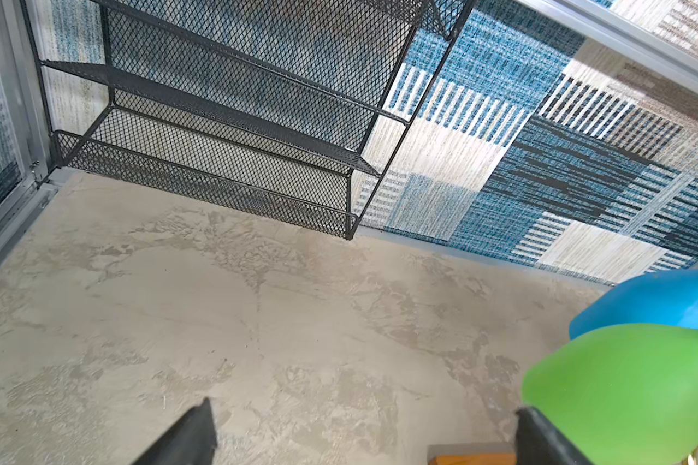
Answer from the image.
remaining stroke from the jaw tips to the rack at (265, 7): 16.5 inches
Own-frame vertical TCP shift toward the rack: Up
the rack left-right offset from the fingertips: 4.1 inches to the left
